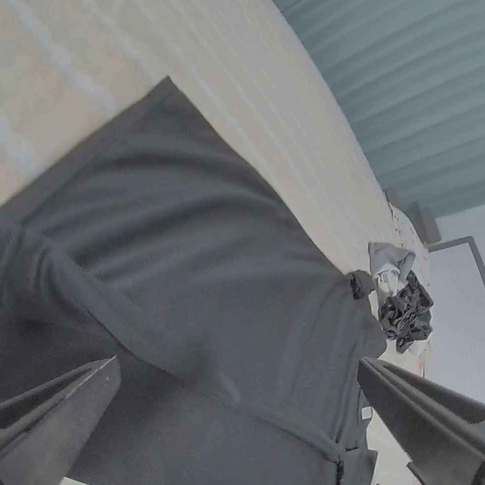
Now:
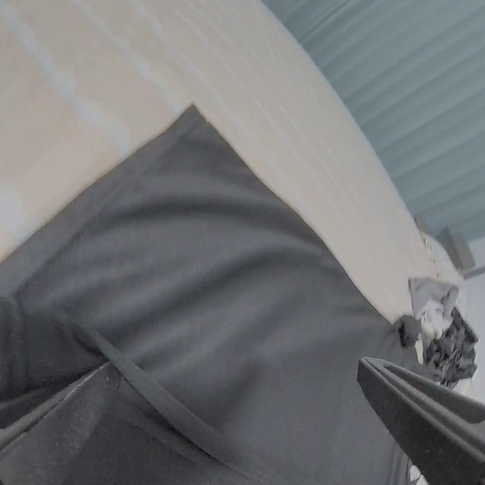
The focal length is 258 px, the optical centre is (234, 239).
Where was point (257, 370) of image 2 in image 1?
[212, 288]
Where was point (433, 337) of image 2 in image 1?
[388, 296]
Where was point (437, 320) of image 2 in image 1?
[393, 281]
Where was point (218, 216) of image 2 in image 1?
[185, 168]
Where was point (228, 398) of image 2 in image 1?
[188, 305]
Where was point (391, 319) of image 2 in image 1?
[343, 271]
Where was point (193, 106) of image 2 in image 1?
[168, 78]
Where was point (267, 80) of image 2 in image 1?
[240, 51]
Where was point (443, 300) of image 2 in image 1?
[399, 264]
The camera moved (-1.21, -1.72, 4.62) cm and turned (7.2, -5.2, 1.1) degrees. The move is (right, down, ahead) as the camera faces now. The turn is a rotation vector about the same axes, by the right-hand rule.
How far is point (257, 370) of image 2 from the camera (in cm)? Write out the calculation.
Match in image 1: (212, 288)
Lens distortion: too large to triangulate
Depth by eye ~ 14.7 cm
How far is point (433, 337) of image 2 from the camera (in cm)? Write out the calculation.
Match in image 1: (388, 296)
Lens distortion: too large to triangulate
Depth by eye ~ 49.3 cm
